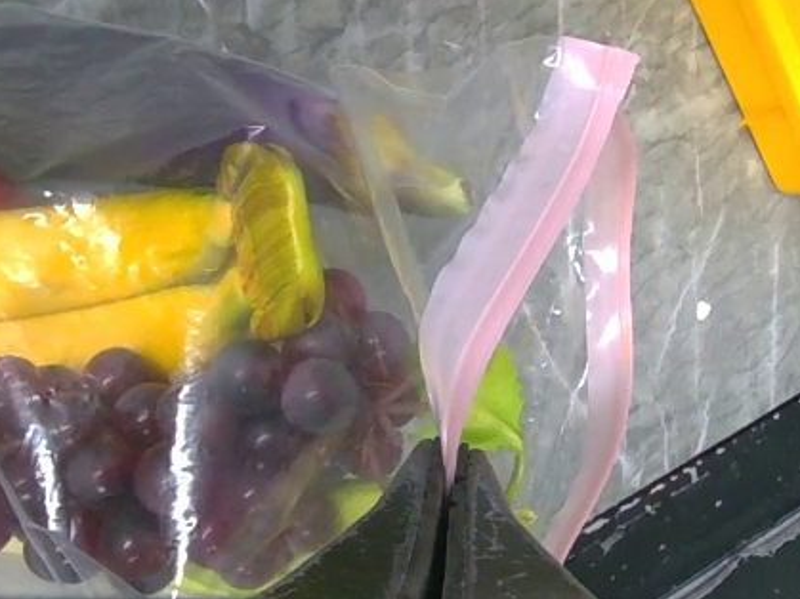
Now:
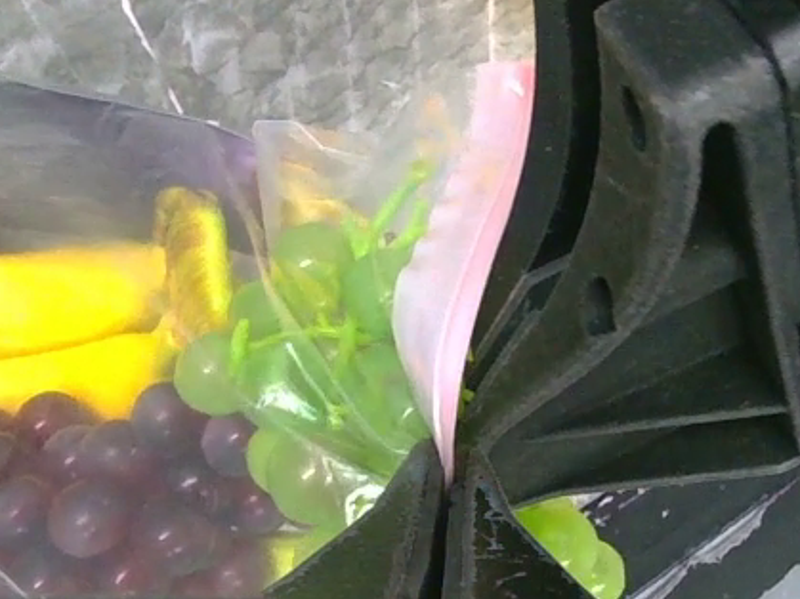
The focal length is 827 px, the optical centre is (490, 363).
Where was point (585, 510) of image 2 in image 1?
[635, 496]
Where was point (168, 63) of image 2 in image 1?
[223, 19]
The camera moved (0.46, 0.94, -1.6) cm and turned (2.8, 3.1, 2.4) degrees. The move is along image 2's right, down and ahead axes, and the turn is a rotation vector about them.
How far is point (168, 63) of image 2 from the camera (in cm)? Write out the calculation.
Match in image 1: (223, 19)
Lens distortion: small
With the camera's turn undone = (223, 19) rotated by (-2.8, -3.1, -2.4) degrees = (165, 72)
Disparity in y = 72 − 63 = 9 px, too small to triangulate
Depth ≈ 35.4 cm
